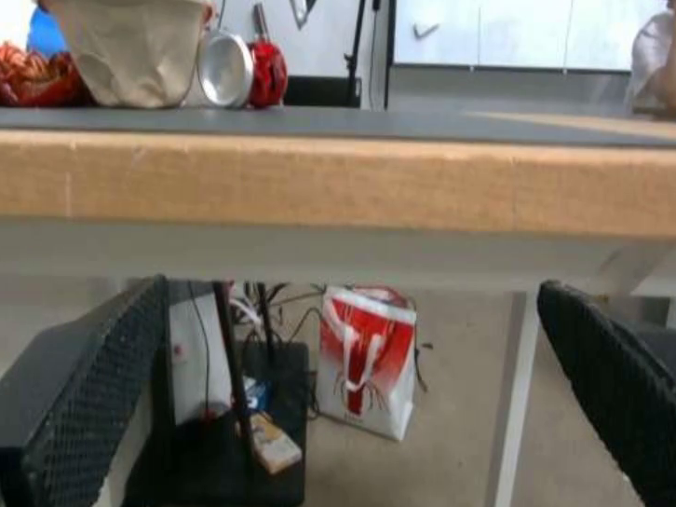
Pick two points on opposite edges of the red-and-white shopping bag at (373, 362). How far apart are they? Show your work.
True size ≈ 29.1 cm
Opposite edges: (319, 359), (415, 365)
Apparent size = sqrt((415 - 319)^2 + (365 - 359)^2) = 96 px
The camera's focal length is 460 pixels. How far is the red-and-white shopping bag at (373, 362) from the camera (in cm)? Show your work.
Distance = focal length * true size / apparent size = 460 * 29.1 / 96 = 139.4 cm
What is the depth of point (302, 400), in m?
1.370
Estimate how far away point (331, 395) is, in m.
1.411
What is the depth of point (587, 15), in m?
2.357
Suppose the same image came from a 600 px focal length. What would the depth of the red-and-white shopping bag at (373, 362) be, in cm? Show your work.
Distance = focal length * true size / apparent size = 600 * 29.1 / 96 = 181.9 cm
